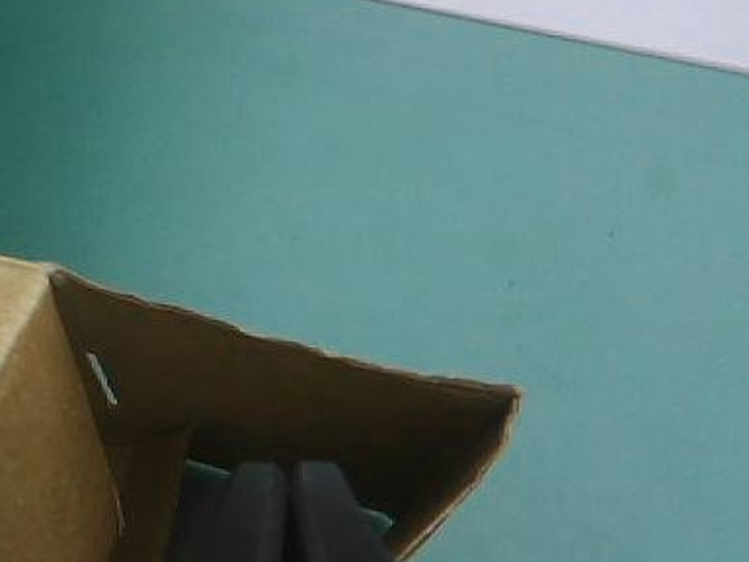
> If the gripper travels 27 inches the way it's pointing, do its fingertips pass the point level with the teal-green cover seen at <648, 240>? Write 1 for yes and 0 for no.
1
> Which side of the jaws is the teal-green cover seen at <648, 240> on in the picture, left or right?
Right.
